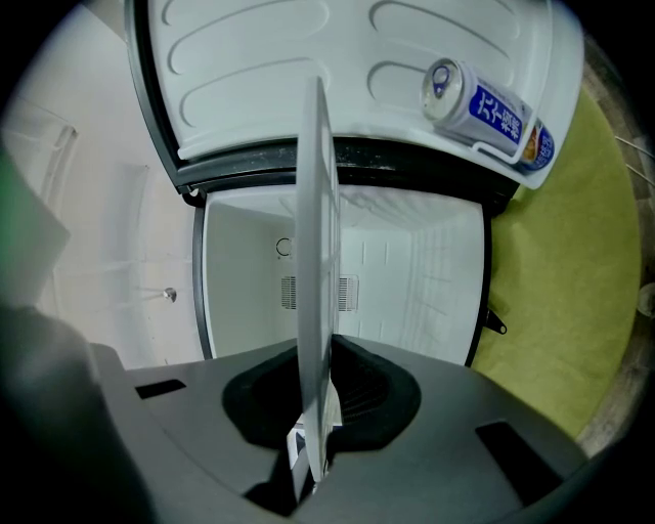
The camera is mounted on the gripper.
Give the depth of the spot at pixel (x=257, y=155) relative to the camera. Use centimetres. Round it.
12 cm.
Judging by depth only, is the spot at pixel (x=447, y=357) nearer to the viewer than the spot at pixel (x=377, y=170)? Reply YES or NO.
NO.
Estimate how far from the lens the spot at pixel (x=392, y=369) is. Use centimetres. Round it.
6 cm.
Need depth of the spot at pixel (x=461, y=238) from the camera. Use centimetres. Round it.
20 cm.
